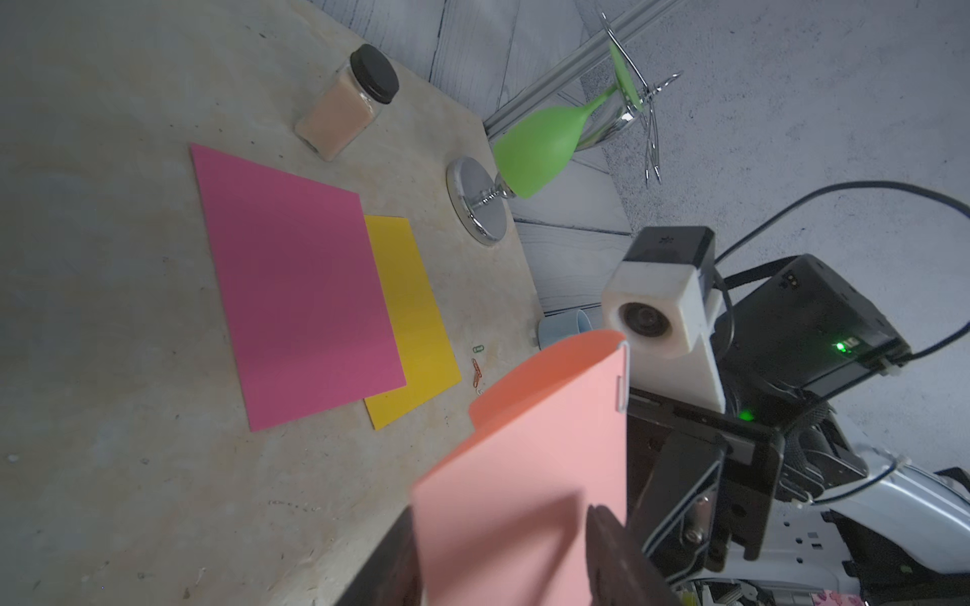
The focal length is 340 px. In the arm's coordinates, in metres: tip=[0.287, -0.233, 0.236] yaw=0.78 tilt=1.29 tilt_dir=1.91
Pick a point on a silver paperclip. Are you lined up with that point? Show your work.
Silver paperclip: at (623, 379)
Spot straight below the gripper: (193, 538)
Gap right in the picture ≈ 0.007 m
Gap up in the picture ≈ 0.030 m
Picture right, in the arm's axes = (cos(yaw), sin(yaw)) = (cos(0.78), sin(0.78)) = (0.711, 0.703)
Picture up, in the arm's axes = (-sin(yaw), cos(yaw)) = (-0.703, 0.711)
Move = gap right × picture right + gap up × picture up = 0.007 × (0.711, 0.703) + 0.030 × (-0.703, 0.711) = (-0.016, 0.026) m
Goal = tip + move = (0.287, -0.233) + (-0.016, 0.026) = (0.271, -0.207) m
Distance to move = √((-0.016)² + 0.026²) = 0.031 m
Lined up (within 0.02 m)? 0.031 ≥ 0.02, so no
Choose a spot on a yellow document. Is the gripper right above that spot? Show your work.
Yellow document: at (416, 326)
Spot straight below the gripper: (193, 538)
Gap right in the picture ≈ 0.135 m
Gap up in the picture ≈ 0.204 m
Picture right, in the arm's axes = (cos(yaw), sin(yaw)) = (cos(0.78), sin(0.78)) = (0.711, 0.703)
Picture up, in the arm's axes = (-sin(yaw), cos(yaw)) = (-0.703, 0.711)
Move = gap right × picture right + gap up × picture up = 0.135 × (0.711, 0.703) + 0.204 × (-0.703, 0.711) = (-0.047, 0.240) m
Goal = tip + move = (0.287, -0.233) + (-0.047, 0.240) = (0.240, 0.007) m
Distance to move = √((-0.047)² + 0.240²) = 0.245 m
Lined up (within 0.02 m)? 0.245 ≥ 0.02, so no
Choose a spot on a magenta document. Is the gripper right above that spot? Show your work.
Magenta document: at (299, 284)
Spot straight below the gripper: (193, 538)
Gap right in the picture ≈ 0.003 m
Gap up in the picture ≈ 0.177 m
Picture right, in the arm's axes = (cos(yaw), sin(yaw)) = (cos(0.78), sin(0.78)) = (0.711, 0.703)
Picture up, in the arm's axes = (-sin(yaw), cos(yaw)) = (-0.703, 0.711)
Move = gap right × picture right + gap up × picture up = 0.003 × (0.711, 0.703) + 0.177 × (-0.703, 0.711) = (-0.122, 0.128) m
Goal = tip + move = (0.287, -0.233) + (-0.122, 0.128) = (0.165, -0.105) m
Distance to move = √((-0.122)² + 0.128²) = 0.177 m
Lined up (within 0.02 m)? 0.177 ≥ 0.02, so no
